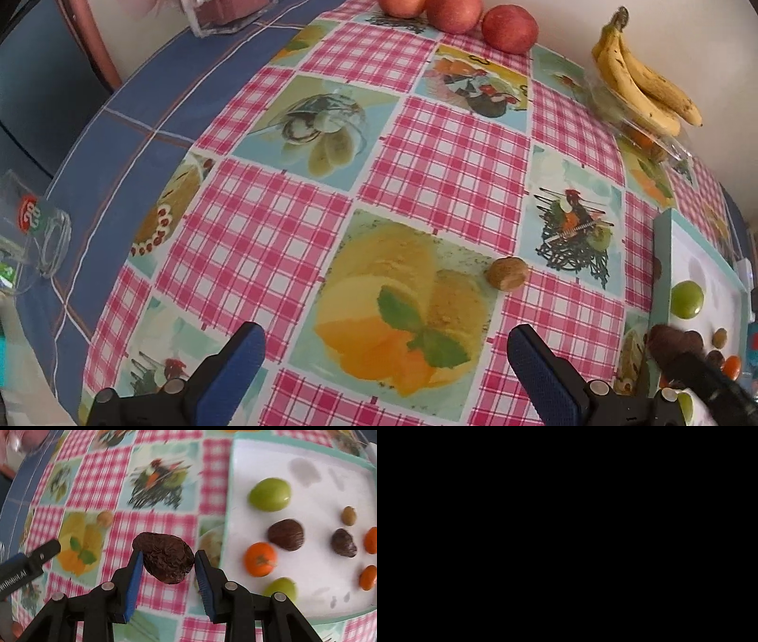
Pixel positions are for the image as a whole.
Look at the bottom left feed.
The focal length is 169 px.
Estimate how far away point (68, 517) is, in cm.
26.8
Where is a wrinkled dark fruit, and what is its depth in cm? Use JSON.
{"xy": [163, 560], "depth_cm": 11.3}
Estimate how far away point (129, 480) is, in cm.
25.8
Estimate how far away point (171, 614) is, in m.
0.170
